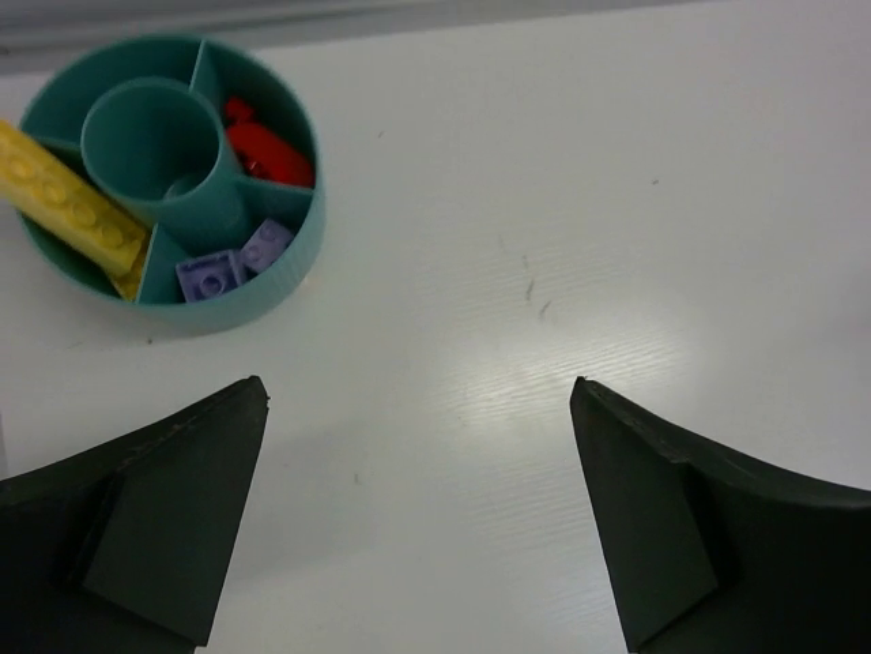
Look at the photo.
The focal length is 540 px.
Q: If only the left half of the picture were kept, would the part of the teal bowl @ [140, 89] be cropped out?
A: No.
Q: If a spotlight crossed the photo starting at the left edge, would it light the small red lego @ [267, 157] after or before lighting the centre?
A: Before.
